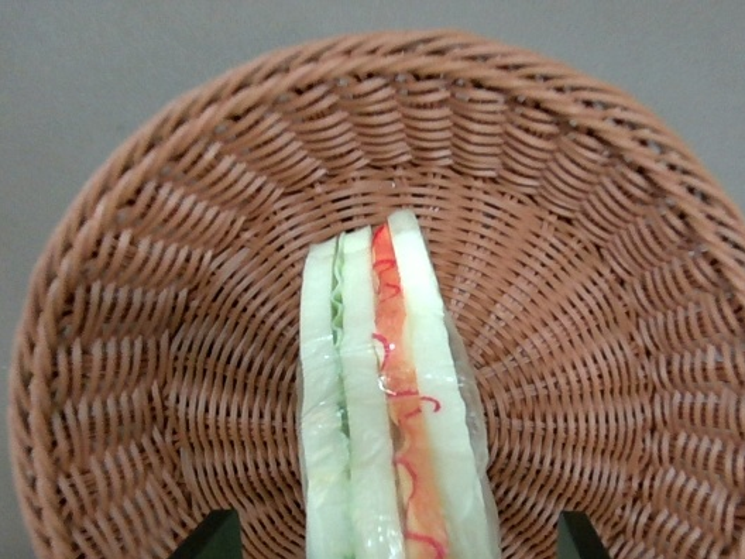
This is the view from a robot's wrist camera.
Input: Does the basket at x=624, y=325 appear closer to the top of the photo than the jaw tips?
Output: Yes.
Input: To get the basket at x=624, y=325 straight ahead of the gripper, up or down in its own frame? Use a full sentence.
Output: To aim directly at the basket at x=624, y=325, the end effector must shift, in its own frame, up.
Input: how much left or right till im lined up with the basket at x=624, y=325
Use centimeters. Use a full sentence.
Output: Seen from the wrist camera, the basket at x=624, y=325 is offset from the fingertips by 9.2 centimeters right.
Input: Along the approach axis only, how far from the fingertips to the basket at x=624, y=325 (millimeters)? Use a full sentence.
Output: The remaining forward travel before the fingers are even with the basket at x=624, y=325 is 87 millimeters.
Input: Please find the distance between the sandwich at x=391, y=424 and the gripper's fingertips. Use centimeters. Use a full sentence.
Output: The straight-line distance between the gripper tips and the sandwich at x=391, y=424 is 3.3 centimeters.
